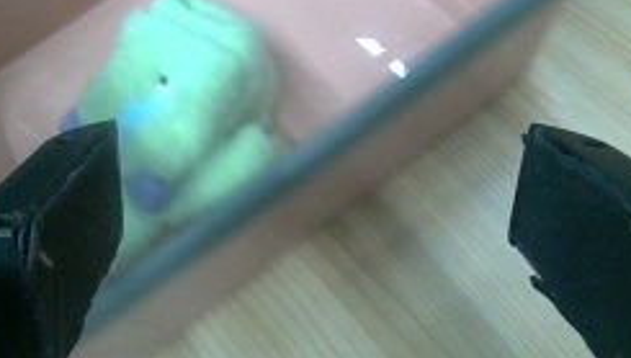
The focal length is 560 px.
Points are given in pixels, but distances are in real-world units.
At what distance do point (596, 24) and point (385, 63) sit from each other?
9.2 cm

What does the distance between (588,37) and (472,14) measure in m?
0.049

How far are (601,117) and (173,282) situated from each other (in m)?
0.182

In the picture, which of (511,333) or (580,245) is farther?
(511,333)

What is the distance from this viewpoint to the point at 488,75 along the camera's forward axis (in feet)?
0.685

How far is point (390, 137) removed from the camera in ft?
0.639

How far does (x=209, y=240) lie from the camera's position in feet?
0.490

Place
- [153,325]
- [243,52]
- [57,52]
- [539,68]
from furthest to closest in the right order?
[57,52] > [539,68] > [243,52] > [153,325]

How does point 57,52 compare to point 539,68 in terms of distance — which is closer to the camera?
point 539,68

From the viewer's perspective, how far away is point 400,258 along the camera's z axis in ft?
0.737

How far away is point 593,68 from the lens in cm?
24.3

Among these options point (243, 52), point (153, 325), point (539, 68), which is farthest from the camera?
point (539, 68)

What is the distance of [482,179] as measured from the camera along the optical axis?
0.232 m

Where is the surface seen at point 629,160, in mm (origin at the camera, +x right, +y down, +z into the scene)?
(46, -3, 87)

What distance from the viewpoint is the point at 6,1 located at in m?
0.254

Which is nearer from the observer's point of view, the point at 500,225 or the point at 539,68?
the point at 500,225

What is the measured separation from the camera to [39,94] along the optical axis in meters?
0.273

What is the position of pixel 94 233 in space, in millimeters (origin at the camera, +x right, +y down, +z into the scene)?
(-34, 8, 84)

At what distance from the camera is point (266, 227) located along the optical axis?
0.187 metres

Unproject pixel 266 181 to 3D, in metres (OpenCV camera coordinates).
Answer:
(-0.013, 0.001, 0.148)

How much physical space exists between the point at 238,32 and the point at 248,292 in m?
0.104

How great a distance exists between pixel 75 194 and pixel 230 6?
0.218 m

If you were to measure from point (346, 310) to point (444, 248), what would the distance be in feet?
0.146
